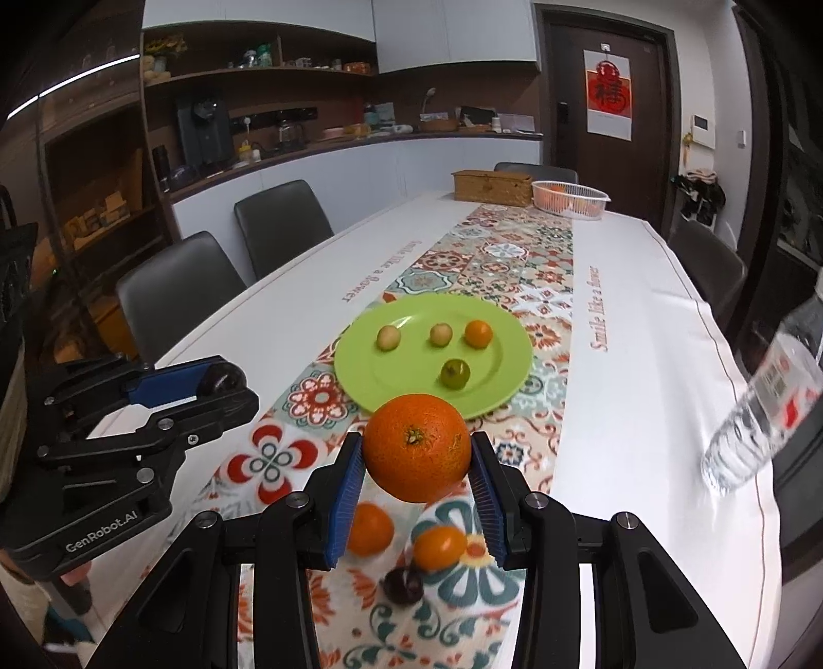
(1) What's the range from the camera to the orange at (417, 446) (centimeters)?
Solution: The orange at (417, 446) sits about 10.0 cm away.
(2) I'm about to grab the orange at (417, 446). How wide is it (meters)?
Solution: I'd put it at 0.039 m.
